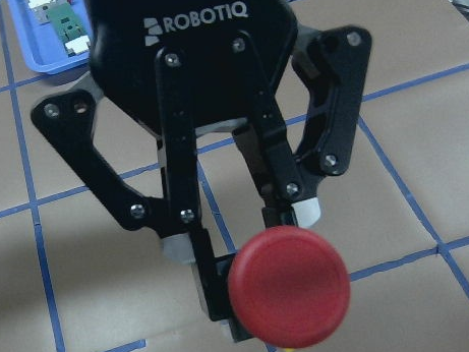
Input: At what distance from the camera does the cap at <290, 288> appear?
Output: 16cm from the camera.
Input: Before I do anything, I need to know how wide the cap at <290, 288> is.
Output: Close to 4cm.
